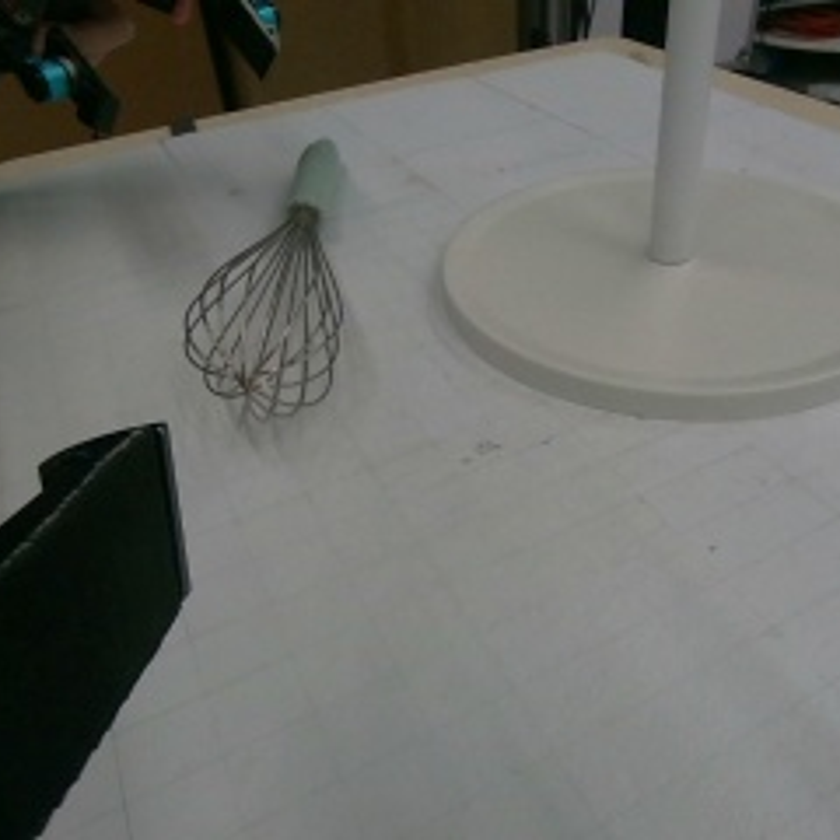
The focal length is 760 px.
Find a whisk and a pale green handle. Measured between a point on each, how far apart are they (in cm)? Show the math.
Whisk: at (264, 320), depth ≈ 34.6 cm
Pale green handle: at (320, 166), depth ≈ 46.3 cm
Offset across the image ≈ 10.9 cm
Depth offset = 46.3 − 34.6 = 11.7 cm
Straight-line distance = √(offset across the image² + depth offset²) = √(10.9² + 11.7²) = 16.0 cm
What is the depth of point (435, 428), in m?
0.279
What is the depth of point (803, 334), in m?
0.292
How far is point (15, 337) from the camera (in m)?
0.348
